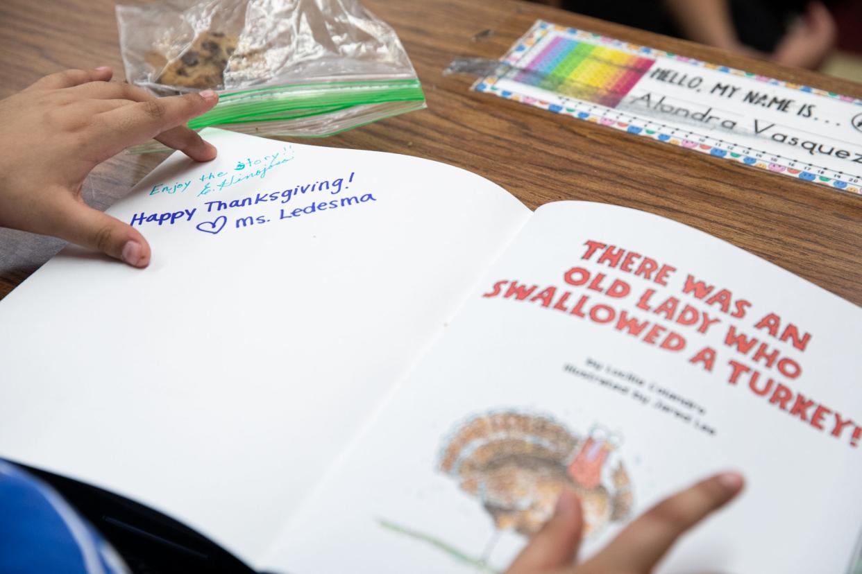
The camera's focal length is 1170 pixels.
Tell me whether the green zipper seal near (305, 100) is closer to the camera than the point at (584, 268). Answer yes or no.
No
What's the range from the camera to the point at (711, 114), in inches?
About 29.1 inches
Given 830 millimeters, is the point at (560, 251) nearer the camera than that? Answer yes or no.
Yes
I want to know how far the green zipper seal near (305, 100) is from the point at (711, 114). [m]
About 0.257 meters
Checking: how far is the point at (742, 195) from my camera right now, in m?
About 0.680 meters
